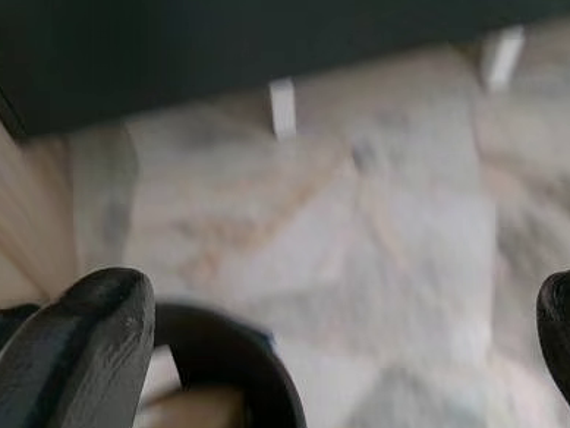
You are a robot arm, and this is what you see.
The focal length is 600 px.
Looking at this photo, is point 554,330 or point 463,282 farther from where the picture was taken? Point 463,282
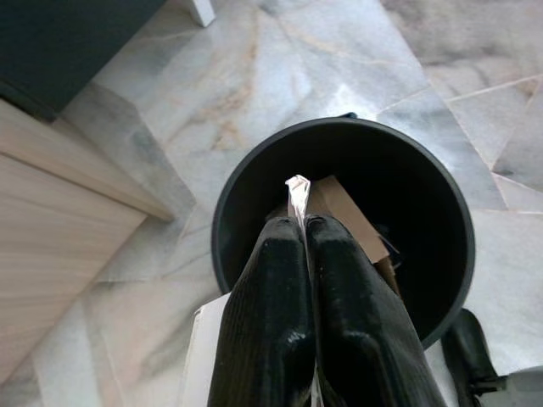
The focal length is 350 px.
Looking at this photo, is point 338,292 or point 129,258 farther from where the picture was taken? Point 129,258
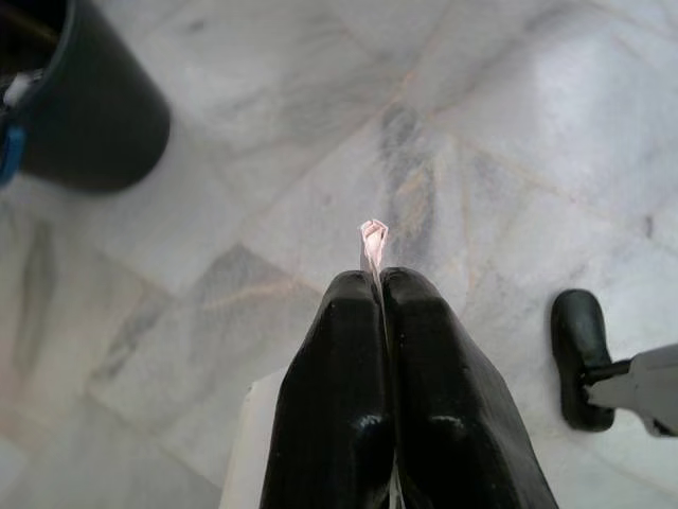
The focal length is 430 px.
Looking at this photo, is point 513,368 or point 340,302 farther from where the picture was taken? Point 513,368
